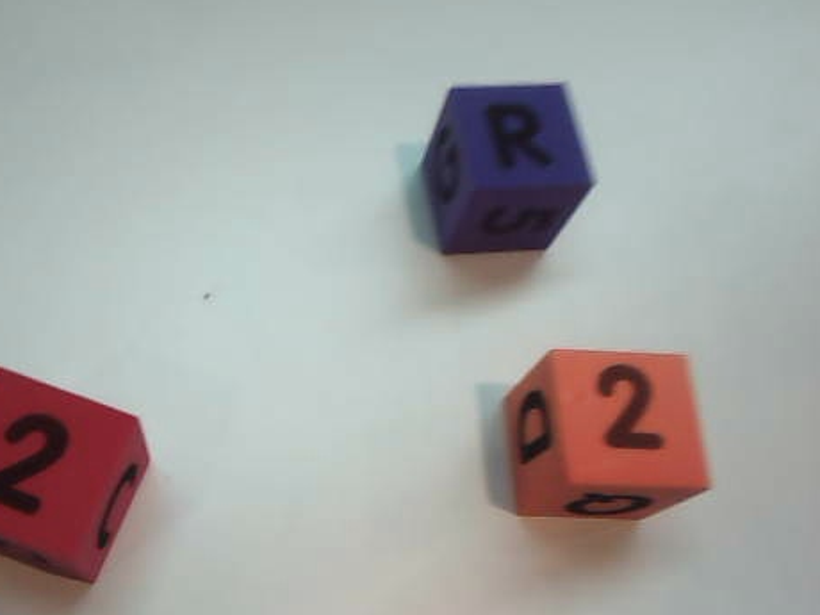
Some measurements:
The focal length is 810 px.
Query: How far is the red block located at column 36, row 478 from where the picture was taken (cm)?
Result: 25 centimetres
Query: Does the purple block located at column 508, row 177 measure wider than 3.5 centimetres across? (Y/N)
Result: Y
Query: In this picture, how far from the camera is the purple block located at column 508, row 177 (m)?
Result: 0.32 metres
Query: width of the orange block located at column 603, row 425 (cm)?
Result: 7 centimetres
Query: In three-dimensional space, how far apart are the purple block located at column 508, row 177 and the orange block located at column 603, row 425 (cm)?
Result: 10 centimetres
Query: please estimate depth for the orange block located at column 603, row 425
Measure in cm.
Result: 28 centimetres
